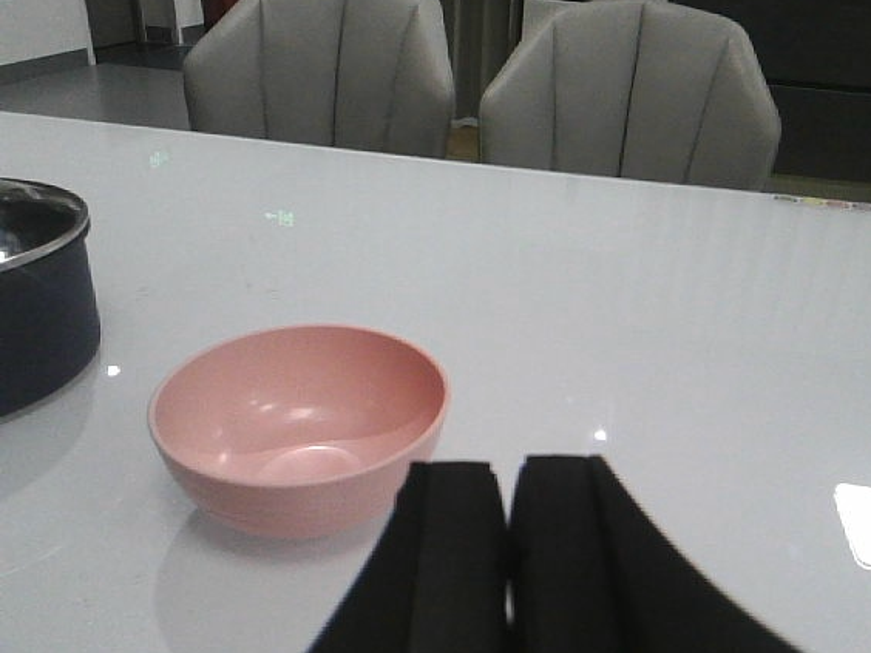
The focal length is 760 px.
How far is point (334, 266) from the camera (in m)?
0.625
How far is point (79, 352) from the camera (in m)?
0.446
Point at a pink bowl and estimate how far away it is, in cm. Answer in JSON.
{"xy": [289, 429], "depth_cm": 40.4}
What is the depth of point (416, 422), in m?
0.386
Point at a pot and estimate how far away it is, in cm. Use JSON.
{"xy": [50, 318], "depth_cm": 41.4}
